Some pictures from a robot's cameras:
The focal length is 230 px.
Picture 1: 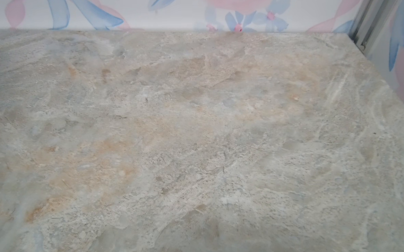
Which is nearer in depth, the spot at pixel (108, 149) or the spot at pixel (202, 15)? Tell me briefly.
The spot at pixel (108, 149) sits closer.
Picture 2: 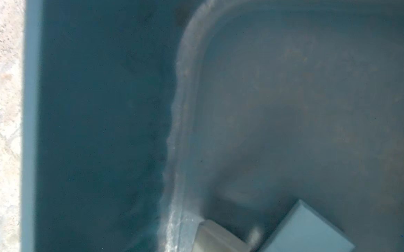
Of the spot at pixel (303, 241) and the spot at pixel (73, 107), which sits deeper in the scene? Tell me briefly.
It would be the spot at pixel (303, 241).
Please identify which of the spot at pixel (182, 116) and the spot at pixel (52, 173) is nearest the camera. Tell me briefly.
Closer: the spot at pixel (52, 173)
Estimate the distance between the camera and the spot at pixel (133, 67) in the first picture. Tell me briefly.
About 32 cm from the camera.
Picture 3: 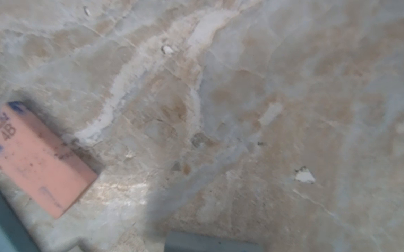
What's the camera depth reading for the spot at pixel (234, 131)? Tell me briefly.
Depth: 10 cm.
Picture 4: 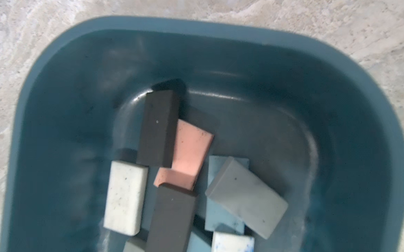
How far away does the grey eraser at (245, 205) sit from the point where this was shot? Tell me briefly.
That's 13 cm.
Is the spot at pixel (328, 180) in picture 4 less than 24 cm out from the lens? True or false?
True.
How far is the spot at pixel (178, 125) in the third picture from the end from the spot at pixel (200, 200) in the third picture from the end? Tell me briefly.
Estimated: 4 cm.
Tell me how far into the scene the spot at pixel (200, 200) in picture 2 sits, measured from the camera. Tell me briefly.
Roughly 11 cm from the viewpoint.
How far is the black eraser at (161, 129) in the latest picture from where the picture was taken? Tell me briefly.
Somewhere near 15 cm.
